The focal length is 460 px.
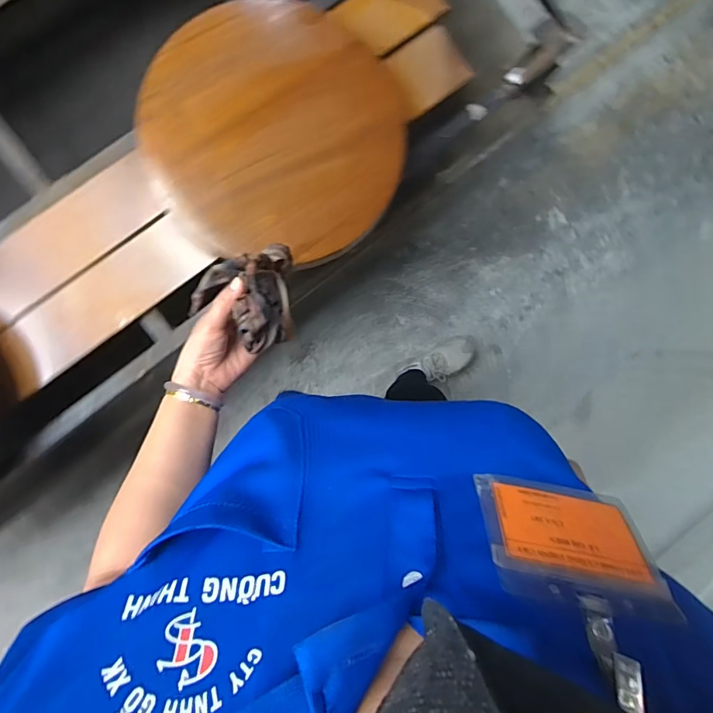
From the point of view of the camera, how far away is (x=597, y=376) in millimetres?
1543

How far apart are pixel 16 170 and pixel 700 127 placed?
194.7cm

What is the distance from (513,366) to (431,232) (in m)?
0.52

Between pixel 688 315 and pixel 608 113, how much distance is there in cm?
71.9

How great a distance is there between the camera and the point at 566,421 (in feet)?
5.01

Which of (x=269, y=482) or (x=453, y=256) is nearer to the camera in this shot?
(x=269, y=482)

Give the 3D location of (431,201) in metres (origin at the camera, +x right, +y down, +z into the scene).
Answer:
(0.233, -0.485, 1.434)

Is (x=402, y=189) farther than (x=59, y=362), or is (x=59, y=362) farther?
(x=402, y=189)

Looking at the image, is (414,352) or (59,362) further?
(414,352)

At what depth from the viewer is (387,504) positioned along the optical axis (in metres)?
0.28

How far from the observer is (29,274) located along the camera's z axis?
2.720ft

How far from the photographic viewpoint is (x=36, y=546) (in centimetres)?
143.1

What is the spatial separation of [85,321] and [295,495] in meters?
0.69

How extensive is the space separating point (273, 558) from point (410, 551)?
75 mm

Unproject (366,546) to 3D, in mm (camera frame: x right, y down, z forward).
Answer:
(6, 107, 257)

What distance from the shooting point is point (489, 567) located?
240 millimetres

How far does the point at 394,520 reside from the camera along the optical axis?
0.27 metres

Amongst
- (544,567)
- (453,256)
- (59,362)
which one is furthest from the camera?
(453,256)

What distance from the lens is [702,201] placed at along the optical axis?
1.50m

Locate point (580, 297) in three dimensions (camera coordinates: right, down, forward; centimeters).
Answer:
(75.5, -19.7, 154.6)

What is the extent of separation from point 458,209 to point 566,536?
4.392 feet

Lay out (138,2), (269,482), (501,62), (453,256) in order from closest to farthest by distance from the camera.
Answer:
(269,482) < (138,2) < (501,62) < (453,256)

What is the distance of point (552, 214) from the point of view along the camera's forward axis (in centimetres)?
154.7
